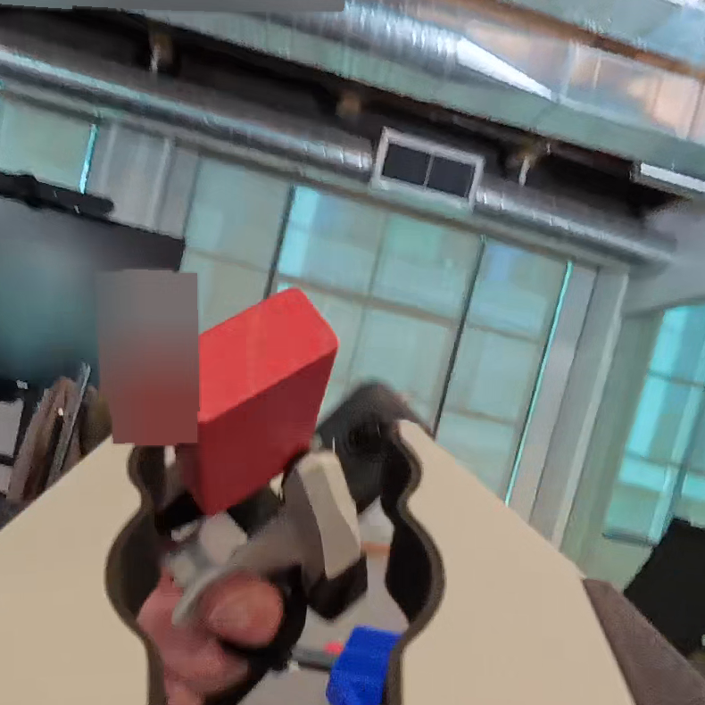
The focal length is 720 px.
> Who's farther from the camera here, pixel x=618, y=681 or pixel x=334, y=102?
pixel x=334, y=102
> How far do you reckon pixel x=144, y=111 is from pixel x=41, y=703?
about 5.08m
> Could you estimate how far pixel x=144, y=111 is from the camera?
about 4.76m
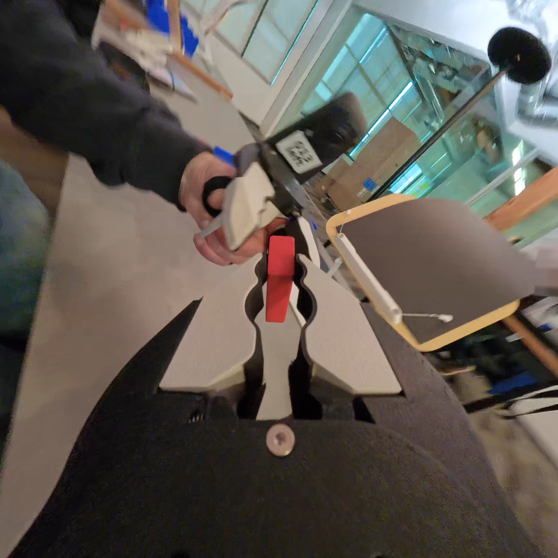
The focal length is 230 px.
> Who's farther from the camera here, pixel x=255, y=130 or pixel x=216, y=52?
pixel x=255, y=130
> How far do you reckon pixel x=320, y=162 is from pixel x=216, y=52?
about 5.38m
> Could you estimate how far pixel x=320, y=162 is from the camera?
about 0.23m
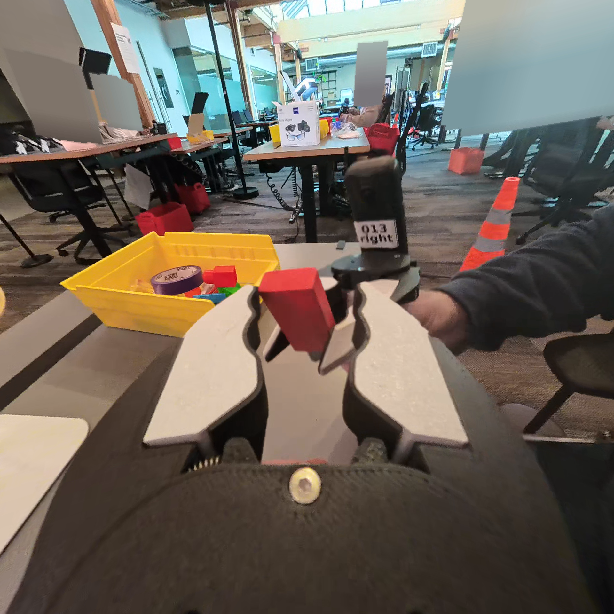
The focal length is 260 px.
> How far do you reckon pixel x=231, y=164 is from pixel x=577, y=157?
about 4.65m
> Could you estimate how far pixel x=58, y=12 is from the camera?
about 4.31m
